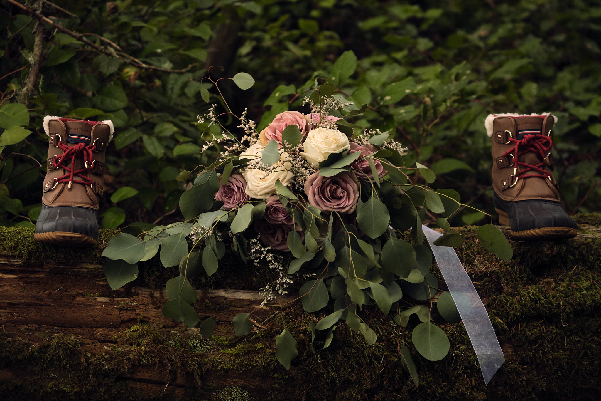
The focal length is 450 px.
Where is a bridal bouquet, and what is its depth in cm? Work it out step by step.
Location: (307, 225)
Endpoints: (115, 237), (460, 243)
Apparent size = √((460 - 115)² + (243 - 237)²) = 345 px
True size ≈ 38.0 cm
Depth = focal length · true size / apparent size = 450 · 38.0 / 345 = 49.6 cm
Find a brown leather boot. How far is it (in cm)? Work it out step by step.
Location: (73, 181)
Endpoints: (65, 244), (79, 120)
Apparent size = √((79 - 65)² + (244 - 120)²) = 125 px
True size ≈ 14.5 cm
Depth = focal length · true size / apparent size = 450 · 14.5 / 125 = 52.2 cm
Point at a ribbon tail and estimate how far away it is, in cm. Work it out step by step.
Location: (469, 307)
Endpoints: (424, 225), (496, 370)
Apparent size = √((496 - 424)² + (370 - 225)²) = 162 px
True size ≈ 17.7 cm
Depth = focal length · true size / apparent size = 450 · 17.7 / 162 = 49.2 cm
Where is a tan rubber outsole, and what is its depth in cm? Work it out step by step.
Location: (538, 231)
Endpoints: (499, 223), (574, 236)
Apparent size = √((574 - 499)² + (236 - 223)²) = 76 px
True size ≈ 9.1 cm
Depth = focal length · true size / apparent size = 450 · 9.1 / 76 = 53.9 cm
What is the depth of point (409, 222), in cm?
51.2
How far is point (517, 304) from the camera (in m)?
0.517
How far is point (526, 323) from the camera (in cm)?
51.9
